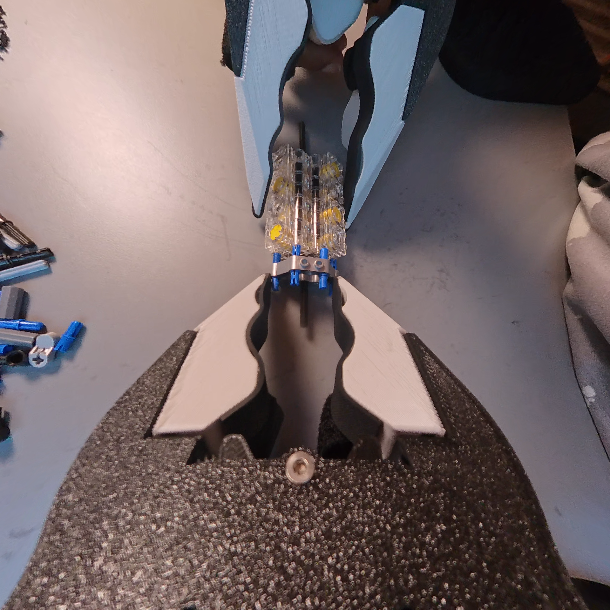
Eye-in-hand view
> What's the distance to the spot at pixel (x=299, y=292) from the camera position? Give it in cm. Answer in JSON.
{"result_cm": 16.3}
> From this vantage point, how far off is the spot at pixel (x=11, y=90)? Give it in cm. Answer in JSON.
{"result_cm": 15.4}
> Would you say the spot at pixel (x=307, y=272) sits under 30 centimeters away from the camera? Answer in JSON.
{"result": true}
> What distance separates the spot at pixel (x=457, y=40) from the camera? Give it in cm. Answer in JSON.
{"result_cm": 23.0}
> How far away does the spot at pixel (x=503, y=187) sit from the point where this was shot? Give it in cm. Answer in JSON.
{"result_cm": 22.1}
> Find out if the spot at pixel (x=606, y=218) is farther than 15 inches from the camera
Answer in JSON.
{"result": false}
